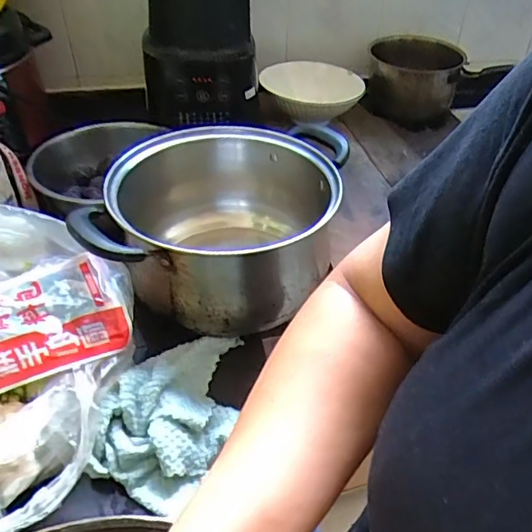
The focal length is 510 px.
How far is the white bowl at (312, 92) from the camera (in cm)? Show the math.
Edges: (259, 83), (365, 84)
Real span ≈ 19.5 cm
Span in the image = √((365 - 259)² + (84 - 83)²) = 106 px
Depth = focal length · real span / span in the image = 510 · 19.5 / 106 = 93.8 cm
